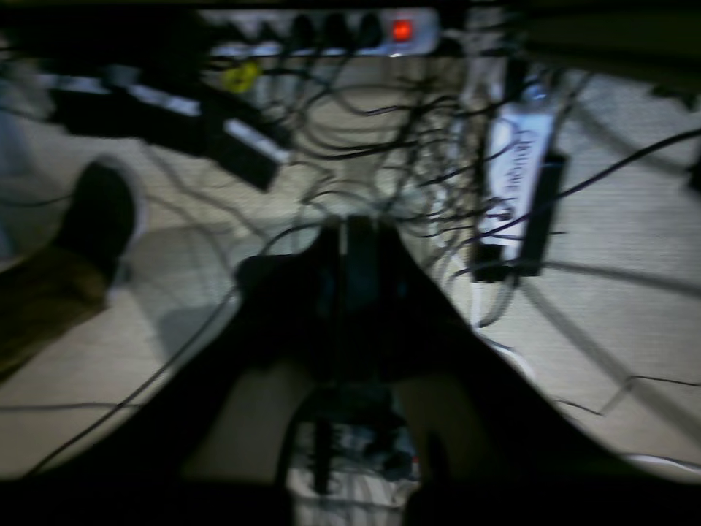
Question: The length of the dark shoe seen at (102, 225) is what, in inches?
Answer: 6.8 in, roughly.

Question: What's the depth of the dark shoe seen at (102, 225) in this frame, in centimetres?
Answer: 69.3 cm, roughly.

